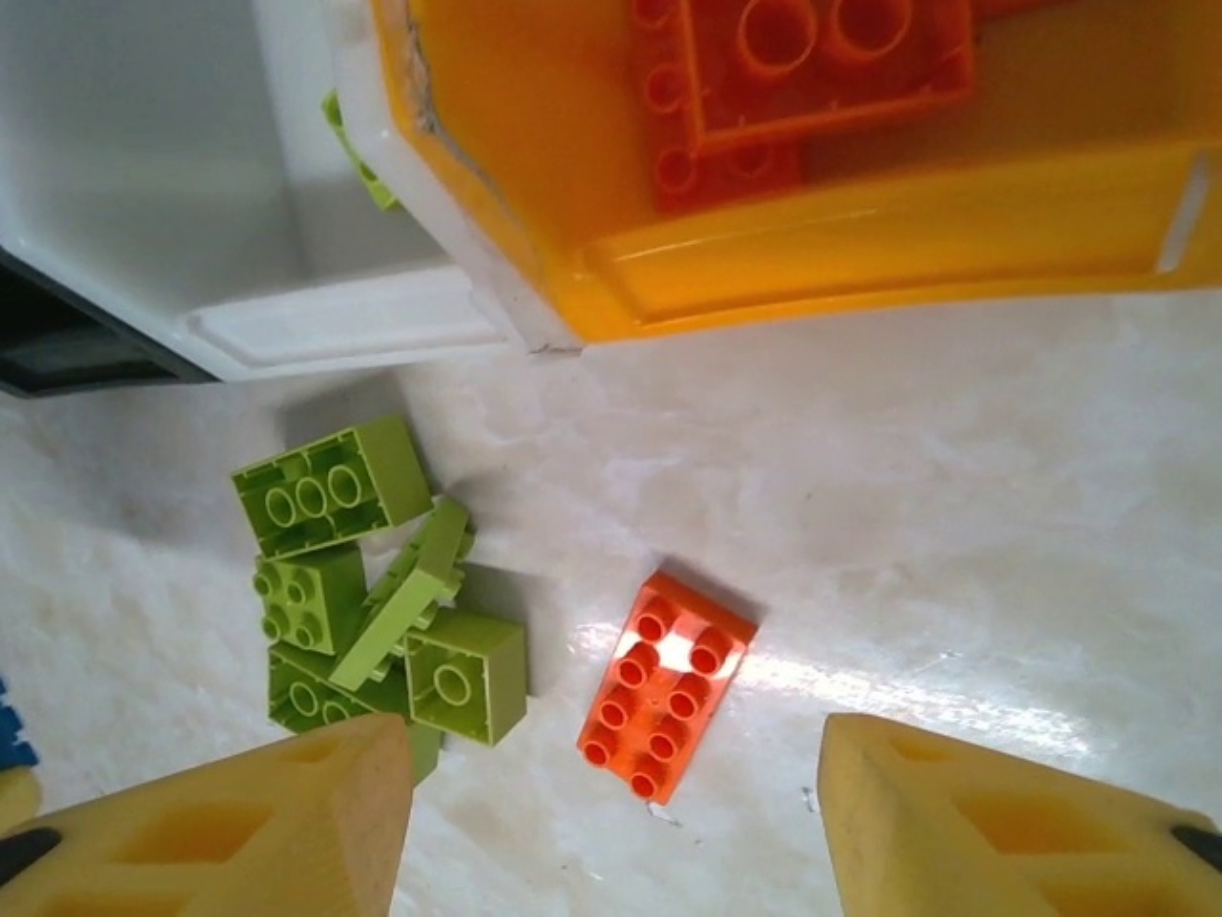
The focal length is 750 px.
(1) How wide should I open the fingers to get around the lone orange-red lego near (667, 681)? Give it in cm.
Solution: 3.0
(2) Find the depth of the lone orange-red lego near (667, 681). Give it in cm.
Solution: 20.5
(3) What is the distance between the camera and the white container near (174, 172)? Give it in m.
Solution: 0.196
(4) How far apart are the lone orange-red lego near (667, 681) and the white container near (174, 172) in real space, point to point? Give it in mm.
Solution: 189
